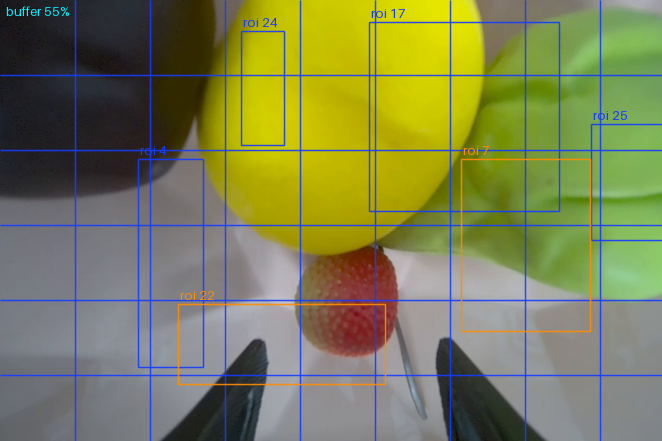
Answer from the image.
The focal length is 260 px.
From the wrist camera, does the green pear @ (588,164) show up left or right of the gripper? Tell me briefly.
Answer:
Right for the green pear @ (588,164).
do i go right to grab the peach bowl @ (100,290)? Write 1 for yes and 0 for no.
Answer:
0
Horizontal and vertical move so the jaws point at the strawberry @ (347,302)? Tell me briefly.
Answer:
0.1 centimetres to the left and 2.8 centimetres up.
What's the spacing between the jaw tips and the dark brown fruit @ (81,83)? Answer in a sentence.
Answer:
The fingertips are 9.6 centimetres from the dark brown fruit @ (81,83).
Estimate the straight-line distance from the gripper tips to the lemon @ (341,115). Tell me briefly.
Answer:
8.1 centimetres in a straight line.
